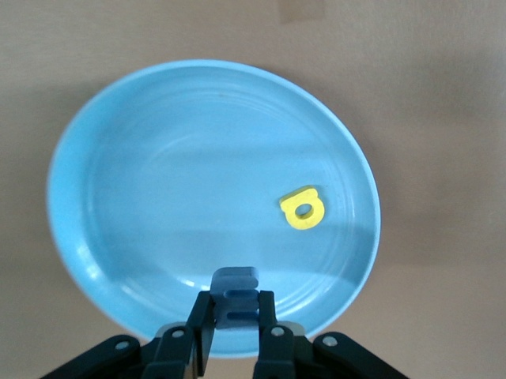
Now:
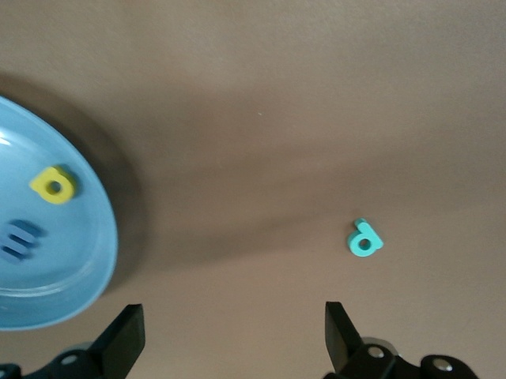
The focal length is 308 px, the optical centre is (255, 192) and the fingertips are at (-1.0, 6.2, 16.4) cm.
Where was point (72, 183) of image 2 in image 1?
[324, 208]
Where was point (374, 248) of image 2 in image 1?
out of view
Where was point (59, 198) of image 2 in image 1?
[304, 223]
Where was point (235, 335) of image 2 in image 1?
out of view
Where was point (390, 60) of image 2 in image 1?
out of view
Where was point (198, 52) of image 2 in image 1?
out of view
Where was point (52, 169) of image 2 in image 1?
[312, 190]
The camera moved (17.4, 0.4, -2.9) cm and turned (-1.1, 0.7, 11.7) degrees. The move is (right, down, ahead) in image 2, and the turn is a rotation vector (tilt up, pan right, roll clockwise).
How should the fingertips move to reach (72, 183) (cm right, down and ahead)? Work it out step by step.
Same point in image 1: (324, 208)
Lens distortion: small
Without the rotation = (324, 208) rotated by (1.1, -0.7, -11.7) degrees = (321, 188)
Shift in x = 321 - 72 = 249 px
Pixels from centre = 321 - 255 = 66 px
Depth = (focal length × move right - pixels from centre × move ahead) / shift = (308 × 17.4 - 66 × (-2.9)) / 249 = (5359.2 - (-191.4)) / 249 = 5550.6 / 249 = 22.3 cm
Right of the camera ≈ -13.4 cm
Down from the camera ≈ -0.7 cm
From the fingertips = (right, down, depth) - fingertips = (-13.4, -0.7, 22.3) - (-1.0, 6.2, 16.4) = (-12.4, -6.9, 5.9) cm
Between the fingers? no
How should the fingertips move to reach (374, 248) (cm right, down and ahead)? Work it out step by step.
Same point in image 1: out of view, so can't triangulate
Depth by eye ≈ 25.3 cm
Right of the camera = (x - centre x) × depth / focal length = (374 - 255) × 25.3 / 308 = 9.8 cm
Down from the camera = (y - centre y) × depth / focal length = (248 - 192) × 25.3 / 308 = 4.6 cm
From the fingertips = (right, down, depth) - fingertips = (9.8, 4.6, 25.3) - (-1.0, 6.2, 16.4) = (10.8, -1.6, 8.9) cm
Between the fingers? no
